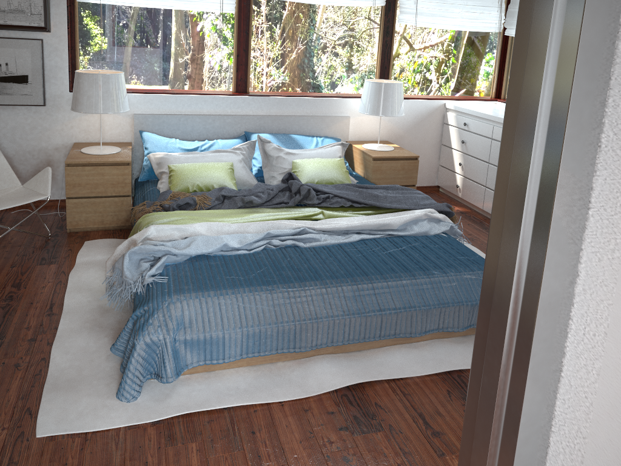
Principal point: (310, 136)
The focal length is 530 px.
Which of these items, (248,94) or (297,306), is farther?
(248,94)

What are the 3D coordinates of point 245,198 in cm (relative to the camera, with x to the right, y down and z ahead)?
(-40, 38, 331)

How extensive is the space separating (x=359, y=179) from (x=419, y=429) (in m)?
2.49

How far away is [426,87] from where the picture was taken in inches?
205

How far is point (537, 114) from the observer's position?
559 millimetres

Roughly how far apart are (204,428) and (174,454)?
0.15m

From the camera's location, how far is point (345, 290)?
8.26ft

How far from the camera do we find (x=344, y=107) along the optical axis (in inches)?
190

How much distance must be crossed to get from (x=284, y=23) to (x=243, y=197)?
191cm

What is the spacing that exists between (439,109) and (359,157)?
1.10 meters

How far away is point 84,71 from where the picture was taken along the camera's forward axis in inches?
154

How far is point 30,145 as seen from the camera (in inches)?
160

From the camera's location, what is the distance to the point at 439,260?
287 cm

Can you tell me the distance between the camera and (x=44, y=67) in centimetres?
400

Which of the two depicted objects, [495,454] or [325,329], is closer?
[495,454]

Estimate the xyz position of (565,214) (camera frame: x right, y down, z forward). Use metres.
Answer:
(0.27, 0.08, 0.55)

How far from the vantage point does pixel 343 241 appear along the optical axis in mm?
3006

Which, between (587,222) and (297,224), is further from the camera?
(297,224)

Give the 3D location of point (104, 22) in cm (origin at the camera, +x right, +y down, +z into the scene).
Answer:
(-164, -91, 419)

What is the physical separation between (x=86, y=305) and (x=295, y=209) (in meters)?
1.29

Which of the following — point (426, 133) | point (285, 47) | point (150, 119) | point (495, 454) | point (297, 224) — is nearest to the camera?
point (495, 454)

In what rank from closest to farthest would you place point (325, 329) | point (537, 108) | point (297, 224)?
point (537, 108)
point (325, 329)
point (297, 224)

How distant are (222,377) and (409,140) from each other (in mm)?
3300
